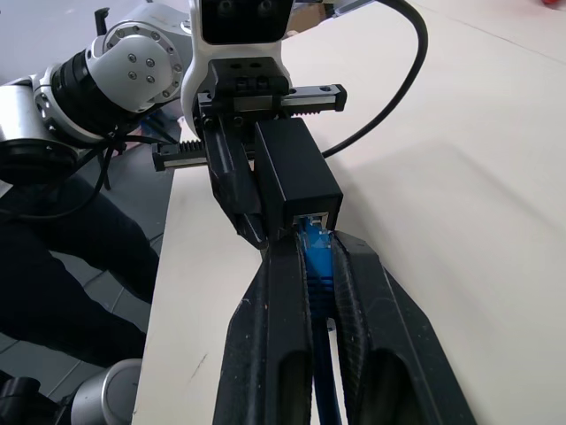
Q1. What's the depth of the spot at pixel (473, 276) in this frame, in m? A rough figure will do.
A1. Around 0.19 m

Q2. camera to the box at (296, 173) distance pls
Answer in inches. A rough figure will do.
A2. Around 5 in

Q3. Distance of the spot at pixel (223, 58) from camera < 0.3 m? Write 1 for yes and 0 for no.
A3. 1

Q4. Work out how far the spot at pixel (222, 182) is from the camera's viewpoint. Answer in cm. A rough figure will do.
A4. Around 14 cm

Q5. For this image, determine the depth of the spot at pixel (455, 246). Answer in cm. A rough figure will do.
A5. Around 21 cm

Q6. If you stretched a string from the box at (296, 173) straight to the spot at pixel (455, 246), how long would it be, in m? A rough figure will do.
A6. Around 0.14 m

